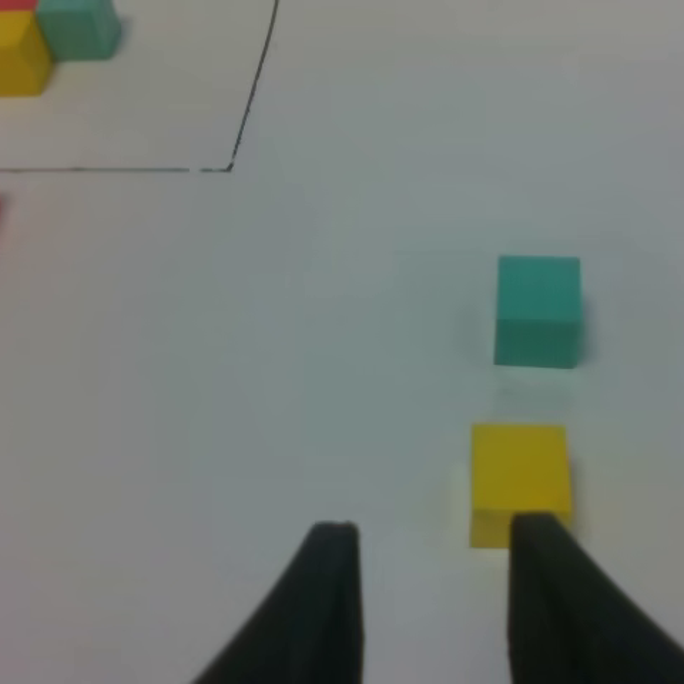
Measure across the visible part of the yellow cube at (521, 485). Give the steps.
Actual size ≈ 4.1 cm
Edge pixels: (472, 485), (572, 485)
Size in the image = 572 − 472 = 100 px
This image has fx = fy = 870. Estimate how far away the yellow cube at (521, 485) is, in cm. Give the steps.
Distance = focal length × actual size / size in the image = 870 × 4.1 / 100 = 35.7 cm
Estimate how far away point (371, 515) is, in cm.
38.6
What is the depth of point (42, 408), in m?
0.429
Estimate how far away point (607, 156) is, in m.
0.528
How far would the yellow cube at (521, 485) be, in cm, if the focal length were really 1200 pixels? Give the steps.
Distance = focal length × actual size / size in the image = 1200 × 4.1 / 100 = 49.2 cm
